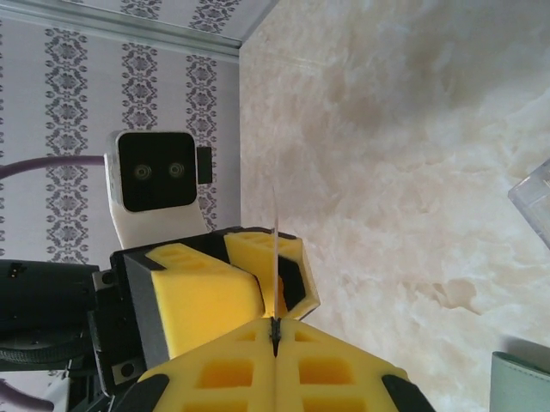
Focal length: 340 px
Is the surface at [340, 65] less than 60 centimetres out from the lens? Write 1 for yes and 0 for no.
1
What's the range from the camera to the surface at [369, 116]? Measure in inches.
14.8 inches.
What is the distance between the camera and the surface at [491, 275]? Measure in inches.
I'd estimate 10.1 inches.
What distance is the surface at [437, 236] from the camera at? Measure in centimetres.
It's roughly 30.0 centimetres from the lens.
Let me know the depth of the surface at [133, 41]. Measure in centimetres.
Maybe 70.2 centimetres.
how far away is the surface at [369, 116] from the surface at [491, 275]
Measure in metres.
Estimated: 0.205 metres.
